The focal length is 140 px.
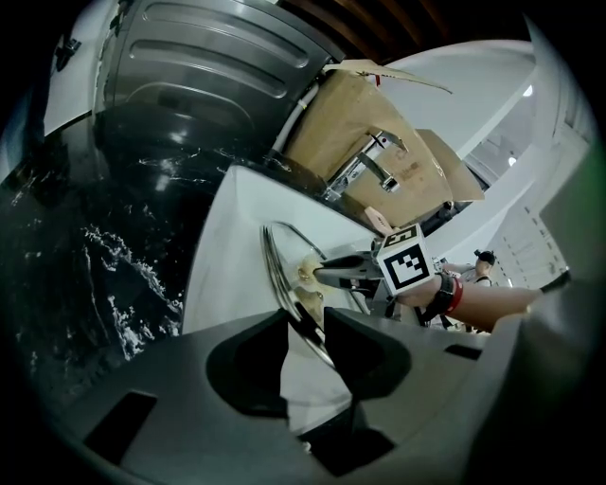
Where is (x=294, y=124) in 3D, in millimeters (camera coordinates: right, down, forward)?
(-27, -345, 358)

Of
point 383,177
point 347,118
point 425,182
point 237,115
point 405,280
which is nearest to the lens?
point 405,280

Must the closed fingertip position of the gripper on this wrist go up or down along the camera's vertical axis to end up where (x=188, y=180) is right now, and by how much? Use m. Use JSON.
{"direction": "up", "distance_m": 0.112}

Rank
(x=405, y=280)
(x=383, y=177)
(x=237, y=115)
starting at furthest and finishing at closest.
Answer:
(x=237, y=115) → (x=383, y=177) → (x=405, y=280)

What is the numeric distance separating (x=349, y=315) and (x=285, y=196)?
0.770ft

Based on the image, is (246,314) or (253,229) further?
(253,229)

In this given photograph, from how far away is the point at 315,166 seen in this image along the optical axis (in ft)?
1.132

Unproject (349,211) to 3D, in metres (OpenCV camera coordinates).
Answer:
(0.109, -0.069, 0.328)

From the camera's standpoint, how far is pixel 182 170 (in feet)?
0.365

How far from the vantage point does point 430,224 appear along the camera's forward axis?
1094 millimetres

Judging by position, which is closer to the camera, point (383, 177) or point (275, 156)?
point (383, 177)

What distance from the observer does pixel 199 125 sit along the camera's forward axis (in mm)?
180

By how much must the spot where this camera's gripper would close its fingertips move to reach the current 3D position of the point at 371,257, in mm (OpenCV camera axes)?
(115, -23, 137)

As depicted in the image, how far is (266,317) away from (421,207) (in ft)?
1.991

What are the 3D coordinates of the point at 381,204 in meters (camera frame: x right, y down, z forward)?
(0.258, -0.122, 0.439)

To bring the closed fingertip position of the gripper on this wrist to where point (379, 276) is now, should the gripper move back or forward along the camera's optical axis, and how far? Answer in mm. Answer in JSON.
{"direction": "forward", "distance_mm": 86}

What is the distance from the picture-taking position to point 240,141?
0.722 feet

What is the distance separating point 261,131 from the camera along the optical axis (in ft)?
1.126

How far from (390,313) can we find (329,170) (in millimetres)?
349

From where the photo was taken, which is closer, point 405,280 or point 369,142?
point 405,280

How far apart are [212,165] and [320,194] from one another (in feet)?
0.650

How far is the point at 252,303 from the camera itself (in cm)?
19.4

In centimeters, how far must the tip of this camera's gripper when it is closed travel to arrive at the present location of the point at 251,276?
14.5

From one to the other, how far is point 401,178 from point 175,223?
0.488m

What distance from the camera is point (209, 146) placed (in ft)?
0.523

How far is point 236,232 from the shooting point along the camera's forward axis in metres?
0.229

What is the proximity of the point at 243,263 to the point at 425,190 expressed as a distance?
559mm
